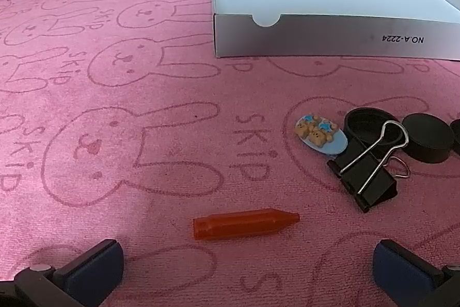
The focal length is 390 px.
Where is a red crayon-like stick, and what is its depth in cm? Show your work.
Location: (262, 221)
Edges: (193, 229), (299, 218)
Size in the image = sqrt((299 - 193)^2 + (229 - 218)^2) = 107 px
Physical size: about 4.6 cm
Distance = focal length * physical size / size in the image = 390 * 4.6 / 107 = 16.8 cm
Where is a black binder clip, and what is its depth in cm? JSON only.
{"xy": [365, 177], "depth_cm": 18.2}
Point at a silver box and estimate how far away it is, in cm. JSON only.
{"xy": [362, 2], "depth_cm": 39.2}
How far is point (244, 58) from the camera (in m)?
0.287
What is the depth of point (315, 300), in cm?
14.3
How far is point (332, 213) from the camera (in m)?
0.176
